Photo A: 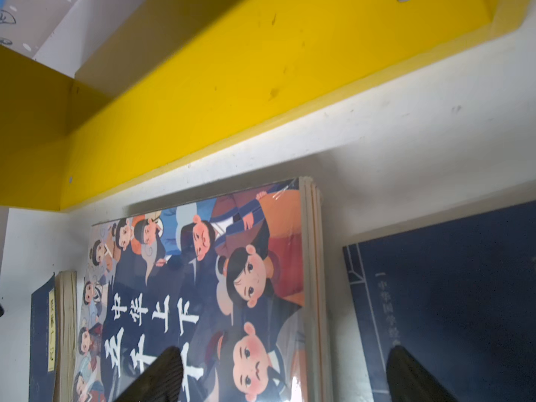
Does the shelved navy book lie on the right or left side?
right
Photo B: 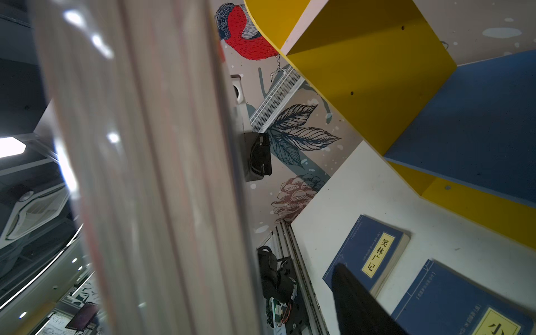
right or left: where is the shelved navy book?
right
